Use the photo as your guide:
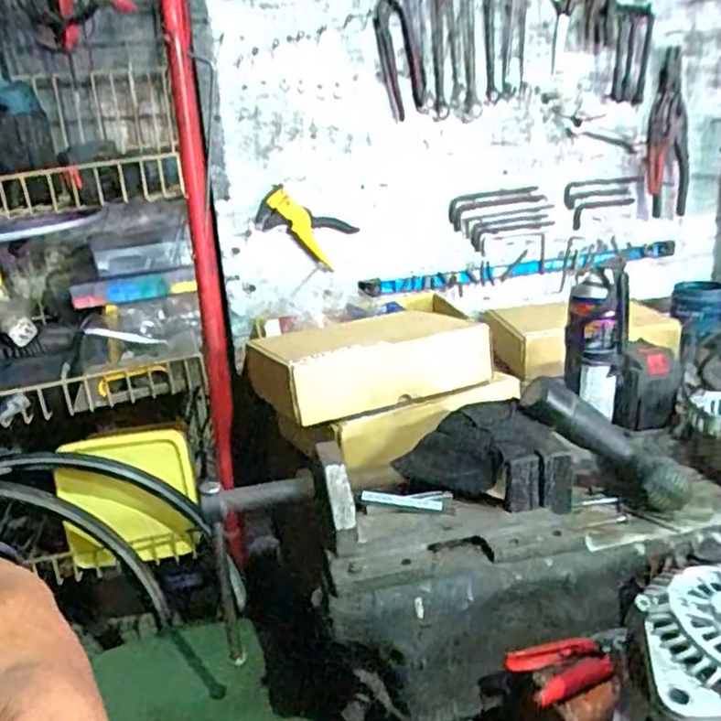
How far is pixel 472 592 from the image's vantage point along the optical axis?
679mm

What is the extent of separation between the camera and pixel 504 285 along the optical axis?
55.41 inches

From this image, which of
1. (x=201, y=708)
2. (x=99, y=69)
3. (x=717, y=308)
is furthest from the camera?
(x=717, y=308)

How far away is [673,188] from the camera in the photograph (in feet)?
4.678

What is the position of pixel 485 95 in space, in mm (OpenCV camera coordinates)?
(226, -480, 1264)

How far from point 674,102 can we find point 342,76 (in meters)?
0.694

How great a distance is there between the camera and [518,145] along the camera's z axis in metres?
1.301

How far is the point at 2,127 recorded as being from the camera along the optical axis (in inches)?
39.66

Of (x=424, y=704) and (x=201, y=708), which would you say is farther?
(x=201, y=708)

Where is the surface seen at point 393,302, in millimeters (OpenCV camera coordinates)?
(61, -106, 1275)

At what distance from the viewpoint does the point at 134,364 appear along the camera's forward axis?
986mm

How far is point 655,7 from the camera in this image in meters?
1.268

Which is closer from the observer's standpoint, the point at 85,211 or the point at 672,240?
the point at 85,211

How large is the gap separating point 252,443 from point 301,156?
21.43 inches

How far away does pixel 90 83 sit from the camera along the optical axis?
1135mm

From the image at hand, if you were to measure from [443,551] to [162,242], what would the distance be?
72.8cm

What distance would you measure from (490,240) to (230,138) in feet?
1.720

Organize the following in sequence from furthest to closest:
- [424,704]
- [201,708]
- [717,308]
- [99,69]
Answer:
[717,308]
[99,69]
[201,708]
[424,704]

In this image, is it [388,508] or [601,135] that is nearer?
[388,508]

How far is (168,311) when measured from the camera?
1060 millimetres

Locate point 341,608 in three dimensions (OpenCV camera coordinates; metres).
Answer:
(-0.018, 0.234, 0.660)

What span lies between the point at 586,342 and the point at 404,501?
0.355 m

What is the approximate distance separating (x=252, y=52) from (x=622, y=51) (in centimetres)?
71.0
